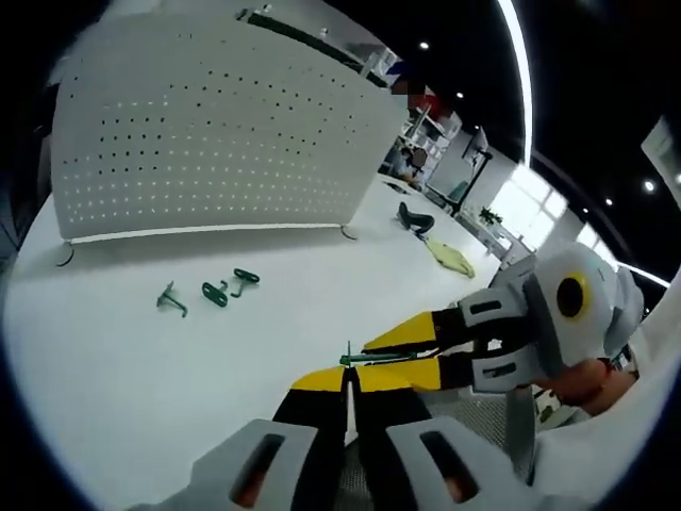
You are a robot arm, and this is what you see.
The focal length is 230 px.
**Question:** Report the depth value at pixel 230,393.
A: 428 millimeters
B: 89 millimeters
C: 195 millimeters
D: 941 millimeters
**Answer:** C

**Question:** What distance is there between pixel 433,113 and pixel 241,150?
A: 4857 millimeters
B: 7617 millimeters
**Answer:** A

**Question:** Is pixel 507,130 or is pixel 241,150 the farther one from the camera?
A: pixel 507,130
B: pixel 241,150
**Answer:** A

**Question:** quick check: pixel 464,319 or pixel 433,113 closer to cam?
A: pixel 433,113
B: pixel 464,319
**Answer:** B

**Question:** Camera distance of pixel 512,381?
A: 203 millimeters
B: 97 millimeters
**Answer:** B

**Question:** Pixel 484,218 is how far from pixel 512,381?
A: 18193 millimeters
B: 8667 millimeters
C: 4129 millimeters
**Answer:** C

